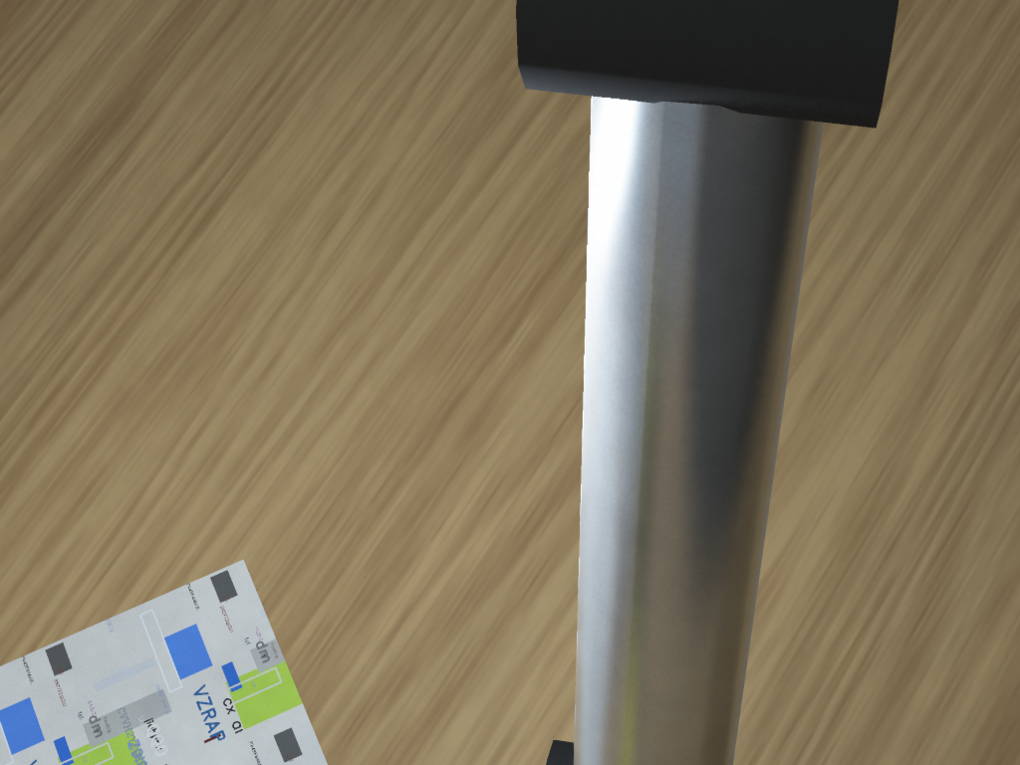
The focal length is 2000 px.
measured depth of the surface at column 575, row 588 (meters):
0.850
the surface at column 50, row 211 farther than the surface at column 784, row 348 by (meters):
0.476
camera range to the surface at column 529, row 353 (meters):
0.895
